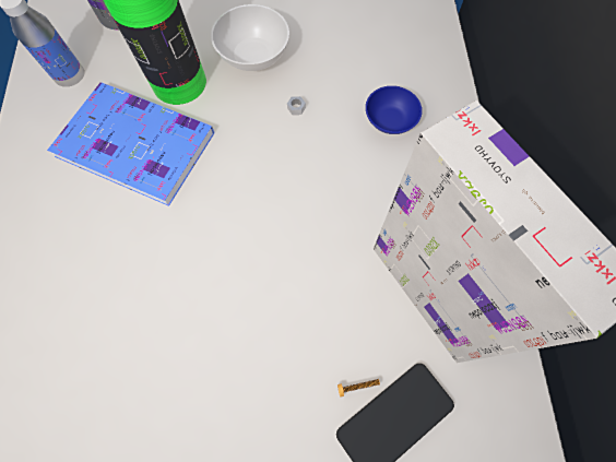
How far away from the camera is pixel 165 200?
23.98 inches

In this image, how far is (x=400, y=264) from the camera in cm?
52.6

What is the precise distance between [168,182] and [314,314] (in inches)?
11.03

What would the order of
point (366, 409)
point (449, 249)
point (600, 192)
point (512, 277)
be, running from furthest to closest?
1. point (600, 192)
2. point (366, 409)
3. point (449, 249)
4. point (512, 277)

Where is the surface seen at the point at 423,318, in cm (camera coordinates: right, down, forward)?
(15.4, 11.7, 55.7)

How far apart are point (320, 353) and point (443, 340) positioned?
0.159 meters

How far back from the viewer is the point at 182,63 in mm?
616

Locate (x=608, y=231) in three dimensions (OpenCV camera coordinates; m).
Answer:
(0.423, 0.000, 0.575)

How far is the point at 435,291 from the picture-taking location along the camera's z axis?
46.8 centimetres

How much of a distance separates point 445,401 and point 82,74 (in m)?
0.738

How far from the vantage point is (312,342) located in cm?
55.0

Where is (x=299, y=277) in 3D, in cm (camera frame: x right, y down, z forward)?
(-1.1, 6.5, 58.0)

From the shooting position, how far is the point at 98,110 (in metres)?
0.658

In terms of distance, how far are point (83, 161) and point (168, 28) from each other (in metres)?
0.230

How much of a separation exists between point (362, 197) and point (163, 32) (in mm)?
348

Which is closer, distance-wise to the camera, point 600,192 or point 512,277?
point 512,277

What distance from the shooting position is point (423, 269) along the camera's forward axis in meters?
0.465

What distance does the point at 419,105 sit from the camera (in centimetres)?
64.2

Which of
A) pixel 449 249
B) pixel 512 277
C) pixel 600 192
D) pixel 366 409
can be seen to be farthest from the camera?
pixel 600 192

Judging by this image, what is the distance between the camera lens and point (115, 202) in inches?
24.61

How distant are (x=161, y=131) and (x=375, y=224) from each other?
1.152ft

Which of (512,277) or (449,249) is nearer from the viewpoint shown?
(512,277)
